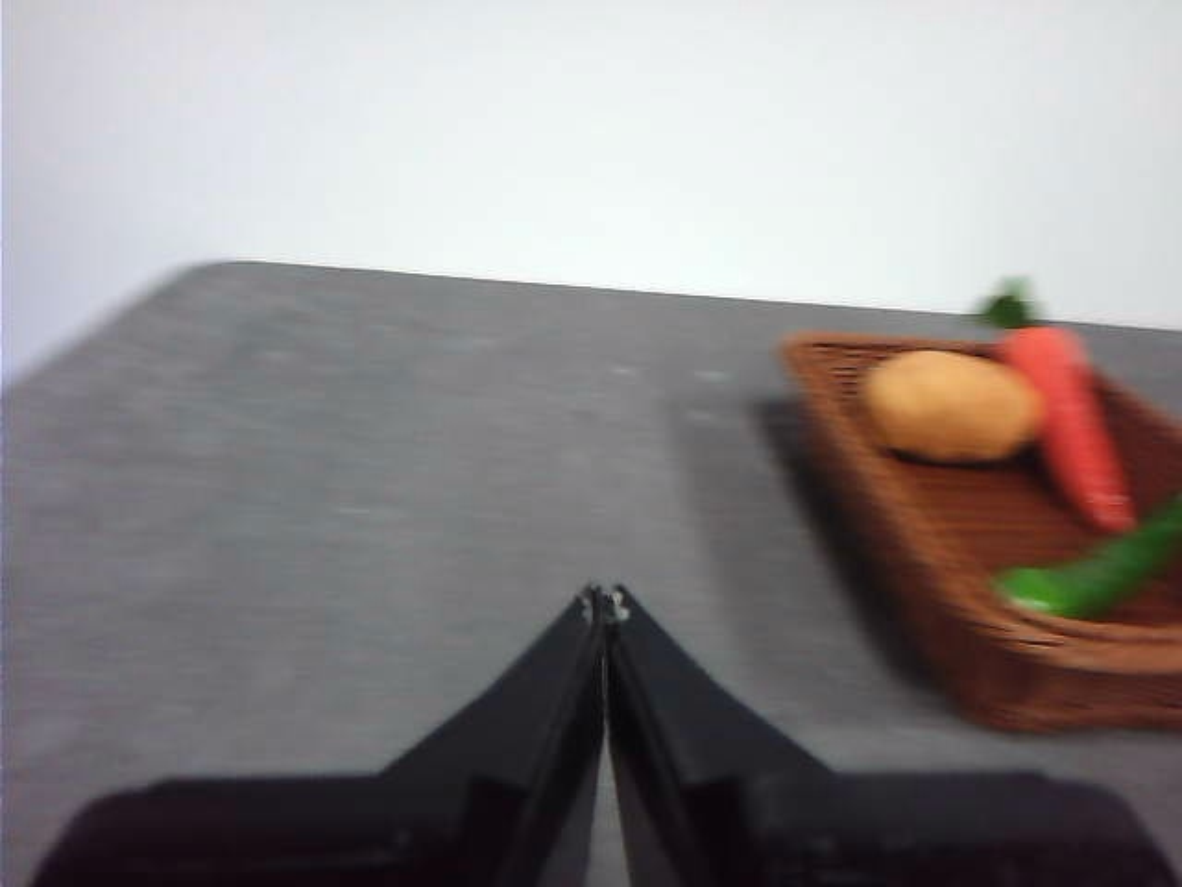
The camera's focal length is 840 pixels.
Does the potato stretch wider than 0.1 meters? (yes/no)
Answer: no
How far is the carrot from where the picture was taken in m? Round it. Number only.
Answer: 0.48
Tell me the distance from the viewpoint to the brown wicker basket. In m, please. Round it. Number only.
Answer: 0.28
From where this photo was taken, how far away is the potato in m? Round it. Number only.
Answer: 0.46
